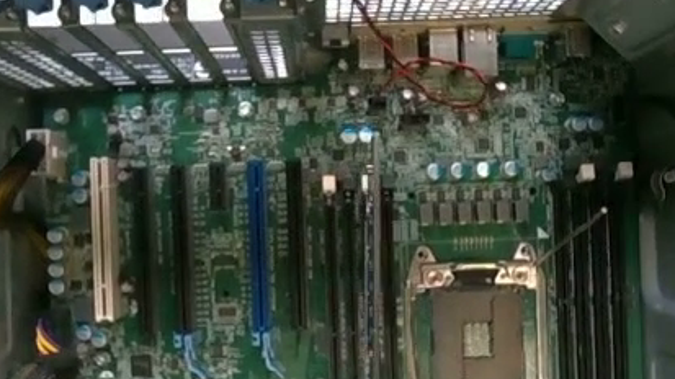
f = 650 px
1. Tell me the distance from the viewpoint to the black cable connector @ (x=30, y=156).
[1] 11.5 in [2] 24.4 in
[1] 11.5 in
